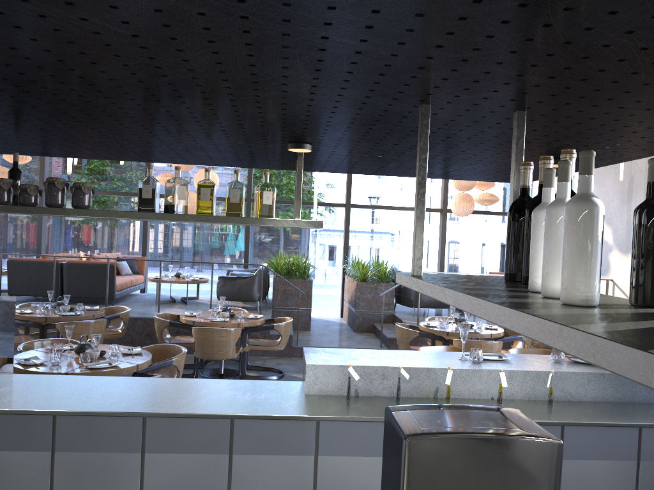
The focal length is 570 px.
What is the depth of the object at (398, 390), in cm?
330.4
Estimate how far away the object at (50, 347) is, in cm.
498.7
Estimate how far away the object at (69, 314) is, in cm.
690.5
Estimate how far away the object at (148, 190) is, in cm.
321.7
